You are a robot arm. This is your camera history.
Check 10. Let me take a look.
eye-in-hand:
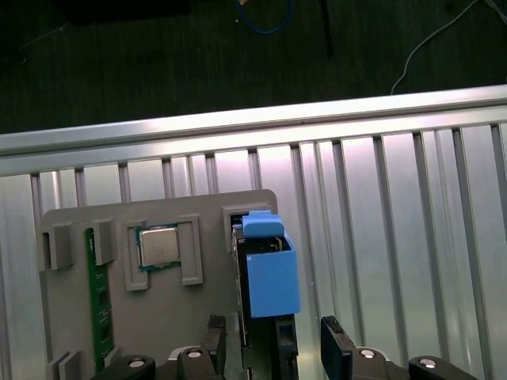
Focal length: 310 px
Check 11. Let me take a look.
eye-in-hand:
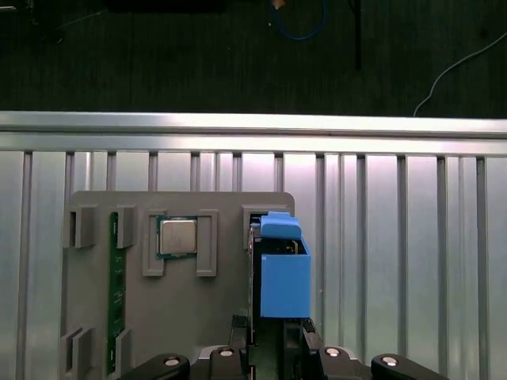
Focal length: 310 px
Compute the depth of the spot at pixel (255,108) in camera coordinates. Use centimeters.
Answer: 113.0
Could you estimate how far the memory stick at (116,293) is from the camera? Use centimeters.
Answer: 26.6
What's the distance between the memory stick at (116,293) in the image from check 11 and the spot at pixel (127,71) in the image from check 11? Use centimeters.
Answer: 105.7
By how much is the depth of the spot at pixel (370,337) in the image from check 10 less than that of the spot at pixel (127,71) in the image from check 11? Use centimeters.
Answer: 83.1
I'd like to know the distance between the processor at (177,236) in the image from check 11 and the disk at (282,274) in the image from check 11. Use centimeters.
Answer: 16.9
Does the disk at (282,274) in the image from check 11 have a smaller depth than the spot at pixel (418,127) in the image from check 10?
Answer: yes
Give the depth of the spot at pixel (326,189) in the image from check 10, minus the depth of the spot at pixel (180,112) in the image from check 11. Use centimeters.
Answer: -82.9
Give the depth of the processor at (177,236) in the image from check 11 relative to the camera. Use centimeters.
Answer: 27.6
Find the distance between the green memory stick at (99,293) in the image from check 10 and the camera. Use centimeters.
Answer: 25.5
